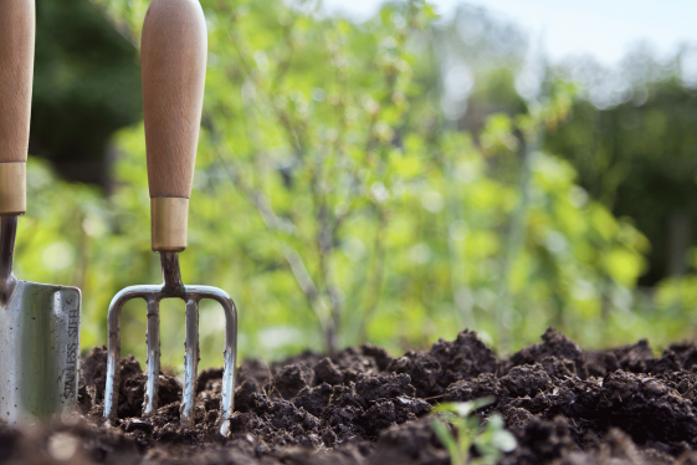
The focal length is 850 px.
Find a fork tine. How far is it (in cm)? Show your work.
Location: (190, 364)
Opposite edges: (188, 427), (193, 300)
Apparent span = √((193 - 188)² + (427 - 300)²) = 127 px
True span ≈ 6.8 cm
Distance = focal length × true span / apparent span = 850 × 6.8 / 127 = 45.5 cm
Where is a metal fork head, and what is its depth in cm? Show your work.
Location: (190, 343)
Opposite edges: (160, 254), (186, 427)
Apparent span = √((186 - 160)² + (427 - 254)²) = 175 px
True span ≈ 9.5 cm
Distance = focal length × true span / apparent span = 850 × 9.5 / 175 = 46.1 cm
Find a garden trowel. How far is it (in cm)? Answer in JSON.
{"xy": [4, 312], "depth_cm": 48.2}
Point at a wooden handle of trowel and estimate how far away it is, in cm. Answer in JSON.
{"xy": [1, 67], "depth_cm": 46.0}
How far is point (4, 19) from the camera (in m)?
0.45
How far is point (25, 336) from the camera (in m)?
0.48
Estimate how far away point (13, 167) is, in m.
0.47
